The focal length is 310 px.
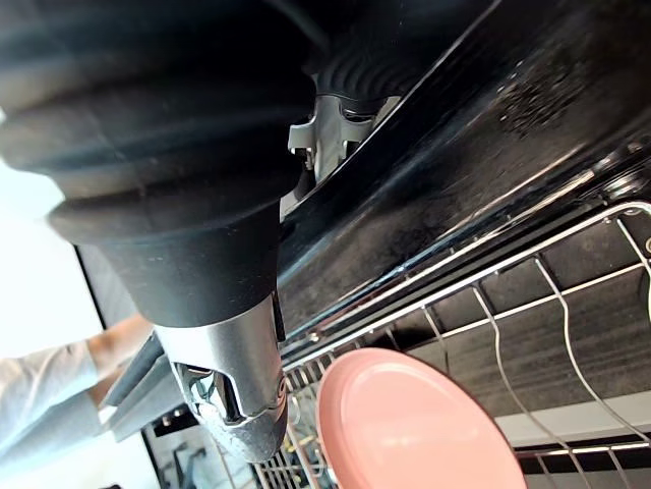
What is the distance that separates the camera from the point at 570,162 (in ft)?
0.302

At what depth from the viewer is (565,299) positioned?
5.79 inches

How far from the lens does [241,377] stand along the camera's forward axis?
0.079m

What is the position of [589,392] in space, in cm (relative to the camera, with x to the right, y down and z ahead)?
(14.0, 6.9, 15.5)

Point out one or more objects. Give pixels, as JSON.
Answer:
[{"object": "pink plate", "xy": [407, 429]}]

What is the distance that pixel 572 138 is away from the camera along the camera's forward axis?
87 millimetres

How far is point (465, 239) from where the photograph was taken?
12.0cm

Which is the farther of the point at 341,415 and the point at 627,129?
the point at 341,415

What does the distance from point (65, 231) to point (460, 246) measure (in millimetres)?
131

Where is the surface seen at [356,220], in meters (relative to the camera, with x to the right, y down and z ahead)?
(0.015, -0.014, 0.115)

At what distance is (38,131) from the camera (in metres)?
0.050

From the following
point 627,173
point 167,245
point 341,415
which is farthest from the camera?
point 341,415

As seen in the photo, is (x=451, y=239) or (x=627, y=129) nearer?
(x=627, y=129)

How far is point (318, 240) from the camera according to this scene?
122 mm

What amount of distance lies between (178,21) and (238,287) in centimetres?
4.9

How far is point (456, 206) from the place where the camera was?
0.349ft

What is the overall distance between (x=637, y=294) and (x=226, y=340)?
0.545 ft

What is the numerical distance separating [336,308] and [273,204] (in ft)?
0.333
